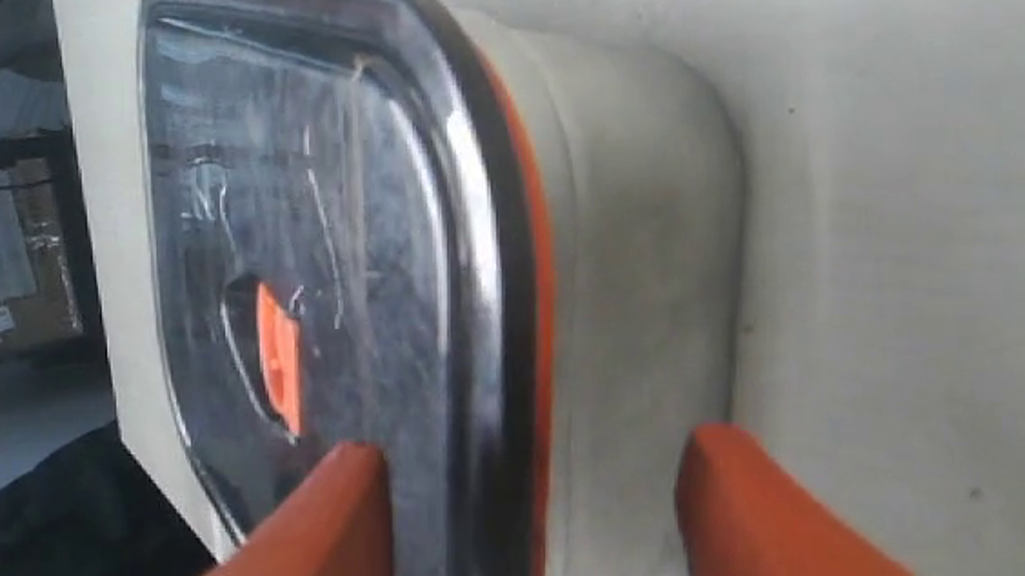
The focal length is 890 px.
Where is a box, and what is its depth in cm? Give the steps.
Location: (17, 304)
Endpoints: (19, 160), (19, 351)
Size in pixels = 351 − 160 = 191 px
Actual size ≈ 42.9 cm
Depth = focal length × actual size ÷ size in pixels = 890 × 42.9 ÷ 191 = 199.9 cm
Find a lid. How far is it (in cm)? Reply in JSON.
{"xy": [344, 240], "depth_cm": 16.3}
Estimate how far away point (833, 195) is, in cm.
16.9
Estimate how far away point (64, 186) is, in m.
2.012
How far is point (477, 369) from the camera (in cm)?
13.2
